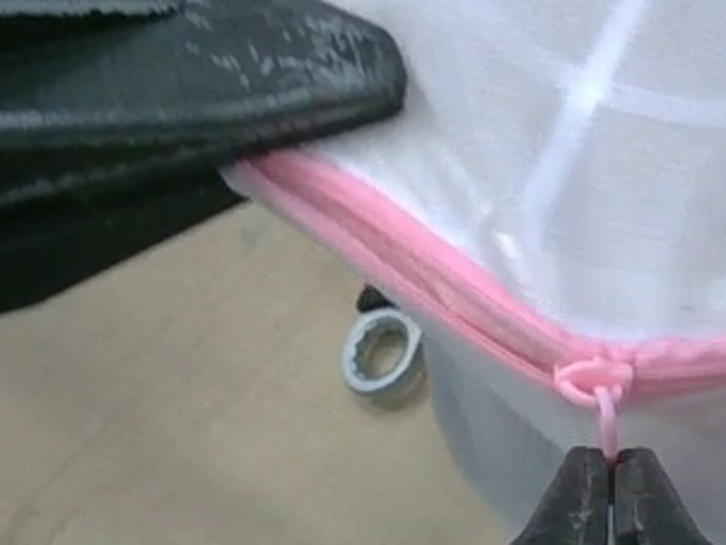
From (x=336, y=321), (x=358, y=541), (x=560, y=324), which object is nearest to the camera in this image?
(x=560, y=324)

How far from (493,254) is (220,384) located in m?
0.259

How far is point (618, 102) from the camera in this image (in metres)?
0.161

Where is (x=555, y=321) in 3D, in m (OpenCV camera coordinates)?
(0.027, 0.007, 0.146)

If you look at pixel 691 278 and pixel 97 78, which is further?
pixel 97 78

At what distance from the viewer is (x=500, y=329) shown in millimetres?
149

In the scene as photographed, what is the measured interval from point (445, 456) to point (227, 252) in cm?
14.6

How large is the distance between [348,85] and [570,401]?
6.0 cm

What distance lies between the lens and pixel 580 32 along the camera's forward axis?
16.8 cm

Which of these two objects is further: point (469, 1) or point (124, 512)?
point (124, 512)

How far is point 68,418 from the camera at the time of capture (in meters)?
0.438

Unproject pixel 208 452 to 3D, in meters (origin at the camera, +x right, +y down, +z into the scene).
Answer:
(-0.052, 0.063, 0.387)

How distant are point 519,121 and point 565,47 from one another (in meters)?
0.016

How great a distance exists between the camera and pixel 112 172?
16.6cm

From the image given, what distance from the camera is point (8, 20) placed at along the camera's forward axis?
169mm

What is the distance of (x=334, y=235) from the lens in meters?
0.167

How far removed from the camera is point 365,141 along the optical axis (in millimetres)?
168

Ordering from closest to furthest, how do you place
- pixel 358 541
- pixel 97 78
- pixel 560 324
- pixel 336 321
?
pixel 560 324, pixel 97 78, pixel 358 541, pixel 336 321

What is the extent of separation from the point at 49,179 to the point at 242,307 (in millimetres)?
250

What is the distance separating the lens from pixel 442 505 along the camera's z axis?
0.319 metres

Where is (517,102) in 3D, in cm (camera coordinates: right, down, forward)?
(2.4, -2.6, 16.5)

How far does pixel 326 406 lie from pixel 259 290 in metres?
0.066

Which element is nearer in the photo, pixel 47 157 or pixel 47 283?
pixel 47 157
